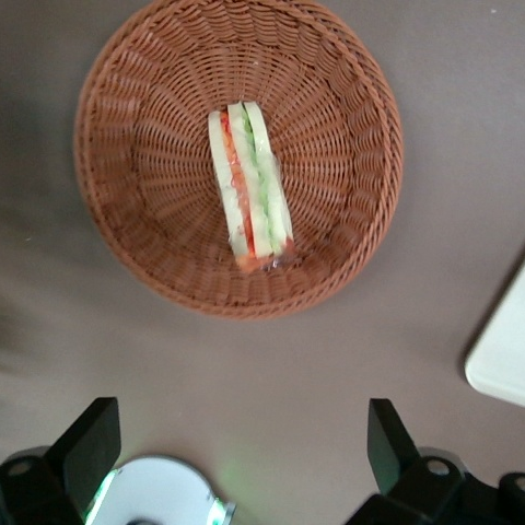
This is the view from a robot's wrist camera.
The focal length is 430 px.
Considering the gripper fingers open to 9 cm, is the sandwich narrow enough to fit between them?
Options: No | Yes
Yes
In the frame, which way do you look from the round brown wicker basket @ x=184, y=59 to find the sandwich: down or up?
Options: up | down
down
